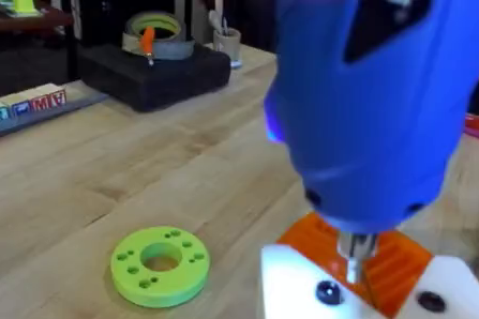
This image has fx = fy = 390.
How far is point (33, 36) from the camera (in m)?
3.087
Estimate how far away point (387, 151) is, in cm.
8.3
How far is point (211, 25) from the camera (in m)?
0.820
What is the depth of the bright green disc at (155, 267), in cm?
33.8
